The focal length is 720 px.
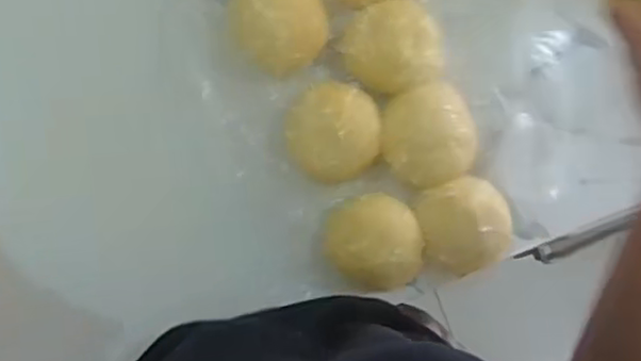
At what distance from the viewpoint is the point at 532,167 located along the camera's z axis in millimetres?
529

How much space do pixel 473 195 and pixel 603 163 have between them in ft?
0.46

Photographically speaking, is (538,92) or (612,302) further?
(538,92)

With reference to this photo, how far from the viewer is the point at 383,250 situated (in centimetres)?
48.1

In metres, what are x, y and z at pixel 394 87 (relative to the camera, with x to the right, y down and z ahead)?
(0.050, -0.064, 0.499)

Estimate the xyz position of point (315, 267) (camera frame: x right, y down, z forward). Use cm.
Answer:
(-0.4, 6.3, 51.6)

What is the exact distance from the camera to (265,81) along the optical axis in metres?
0.49

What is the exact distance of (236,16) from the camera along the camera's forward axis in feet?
1.60

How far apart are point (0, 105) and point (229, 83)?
0.16m

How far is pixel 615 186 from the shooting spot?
1.838 ft

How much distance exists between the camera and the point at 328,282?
51.5 centimetres

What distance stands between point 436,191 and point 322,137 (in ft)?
0.29

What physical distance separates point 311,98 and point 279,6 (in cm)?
6.3

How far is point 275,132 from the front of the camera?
50.4 cm

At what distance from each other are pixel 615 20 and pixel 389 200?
0.572ft

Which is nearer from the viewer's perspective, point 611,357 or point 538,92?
point 611,357

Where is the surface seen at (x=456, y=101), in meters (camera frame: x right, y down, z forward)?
(0.095, -0.055, 0.510)

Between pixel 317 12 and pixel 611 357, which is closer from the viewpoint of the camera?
pixel 611 357

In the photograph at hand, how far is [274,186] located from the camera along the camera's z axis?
51.1 cm

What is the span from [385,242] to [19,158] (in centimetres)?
25.8

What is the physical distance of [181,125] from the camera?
503mm
